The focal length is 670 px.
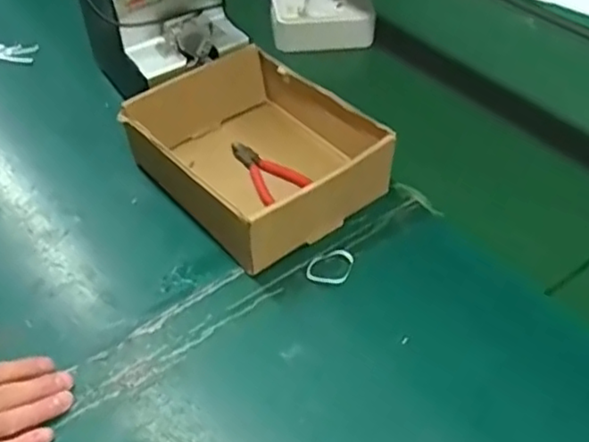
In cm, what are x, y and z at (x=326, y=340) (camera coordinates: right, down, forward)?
(2.5, 9.6, 54.3)

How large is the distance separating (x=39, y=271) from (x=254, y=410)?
242 millimetres

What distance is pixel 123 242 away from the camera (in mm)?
618

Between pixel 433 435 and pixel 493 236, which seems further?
pixel 493 236

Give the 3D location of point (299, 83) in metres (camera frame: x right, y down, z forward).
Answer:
(0.005, -0.140, 0.684)

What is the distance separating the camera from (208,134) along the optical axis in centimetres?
71.3

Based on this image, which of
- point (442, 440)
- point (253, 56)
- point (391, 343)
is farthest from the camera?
point (253, 56)

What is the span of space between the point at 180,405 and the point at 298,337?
110 millimetres

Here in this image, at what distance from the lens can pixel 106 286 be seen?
1.932 feet

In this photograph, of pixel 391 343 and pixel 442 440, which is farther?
pixel 391 343

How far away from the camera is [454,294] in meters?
0.562

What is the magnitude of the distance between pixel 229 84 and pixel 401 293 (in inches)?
11.77

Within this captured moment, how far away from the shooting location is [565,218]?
0.651 metres

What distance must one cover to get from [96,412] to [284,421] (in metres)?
0.141

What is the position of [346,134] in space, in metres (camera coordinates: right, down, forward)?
(0.050, -0.083, 0.646)

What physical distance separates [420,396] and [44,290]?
33.0cm

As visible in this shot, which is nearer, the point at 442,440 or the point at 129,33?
the point at 442,440

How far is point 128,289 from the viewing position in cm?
58.3

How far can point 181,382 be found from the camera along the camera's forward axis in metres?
0.513

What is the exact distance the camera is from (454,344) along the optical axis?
53.1cm

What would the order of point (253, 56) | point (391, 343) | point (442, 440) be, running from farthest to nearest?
point (253, 56)
point (391, 343)
point (442, 440)

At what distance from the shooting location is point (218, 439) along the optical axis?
482 mm

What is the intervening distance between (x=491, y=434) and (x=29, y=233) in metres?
0.439
